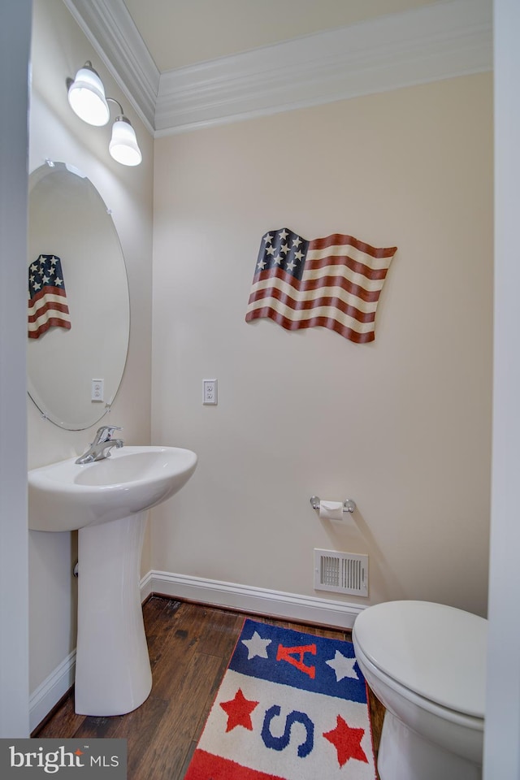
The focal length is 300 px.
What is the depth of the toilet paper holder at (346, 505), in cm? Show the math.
Edge pixels: (310, 503), (356, 506)
True size ≈ 21.1 cm
Apparent size = sqrt((356 - 310)^2 + (506 - 503)^2) = 46 px
Depth = focal length * true size / apparent size = 300 * 21.1 / 46 = 137.6 cm
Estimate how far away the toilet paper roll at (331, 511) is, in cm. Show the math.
Edge pixels: (319, 510), (343, 510)
True size ≈ 10.5 cm
Apparent size = 343 - 319 = 24 px
Depth = focal length * true size / apparent size = 300 * 10.5 / 24 = 131.2 cm
